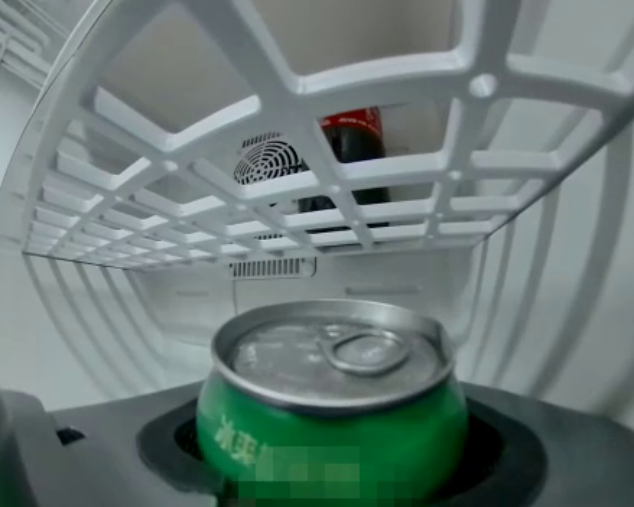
How far back from the lens is the spot at pixel x=319, y=181? Answer: 6.2 centimetres
What's the distance from my viewpoint to the cola bottle at x=350, y=140? Answer: 13.2 centimetres
Work out how far the spot at pixel x=481, y=306 is from the camera's viewpoint. Answer: 10.6 centimetres
Range to the spot at pixel x=370, y=439? Answer: 5.7 centimetres
Which one's nearer, the spot at pixel x=462, y=356 or the spot at pixel x=325, y=439? Answer: The spot at pixel x=325, y=439
Based on this photo, what's the distance between the cola bottle at x=350, y=140 and the spot at pixel x=462, y=356? Answer: 17.0 centimetres
Which has the larger distance to the camera, the spot at pixel x=140, y=237 or the spot at pixel x=189, y=214? Answer: The spot at pixel x=140, y=237
Estimate the real-world distance between the spot at pixel x=325, y=439 and the spot at pixel x=481, y=306. Answer: 11.2 centimetres
